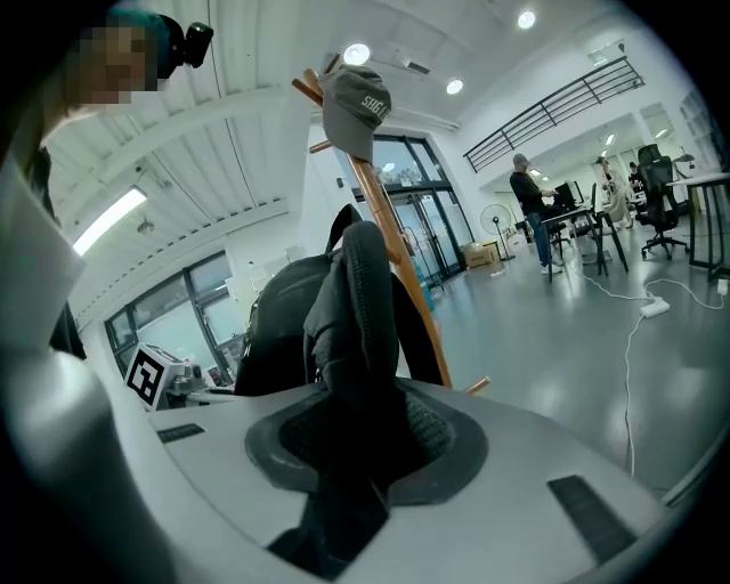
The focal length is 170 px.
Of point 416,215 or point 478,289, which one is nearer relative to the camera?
point 478,289

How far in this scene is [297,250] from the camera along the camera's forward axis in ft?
7.439

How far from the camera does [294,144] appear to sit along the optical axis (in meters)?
1.367

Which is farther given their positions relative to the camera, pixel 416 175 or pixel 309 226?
pixel 416 175

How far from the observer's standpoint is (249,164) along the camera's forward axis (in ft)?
4.879

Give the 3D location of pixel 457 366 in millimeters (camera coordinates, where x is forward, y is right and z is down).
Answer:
(1131, 669, 544)

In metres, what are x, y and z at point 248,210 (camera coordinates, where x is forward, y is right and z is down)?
(2.322, -1.949, -1.355)

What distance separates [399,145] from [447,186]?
187.2 centimetres

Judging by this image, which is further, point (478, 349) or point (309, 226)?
point (309, 226)

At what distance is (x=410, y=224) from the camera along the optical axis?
386.6 centimetres

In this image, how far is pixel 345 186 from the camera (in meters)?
3.004

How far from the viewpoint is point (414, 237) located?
11.824ft

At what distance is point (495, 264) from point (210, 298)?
6.135 metres

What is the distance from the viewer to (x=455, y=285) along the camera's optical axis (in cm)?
334.8

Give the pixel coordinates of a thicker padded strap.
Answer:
(358, 331)

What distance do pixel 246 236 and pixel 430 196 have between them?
4.470 metres

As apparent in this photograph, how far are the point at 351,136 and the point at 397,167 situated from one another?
485.7 centimetres

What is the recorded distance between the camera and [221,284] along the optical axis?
247.8 centimetres
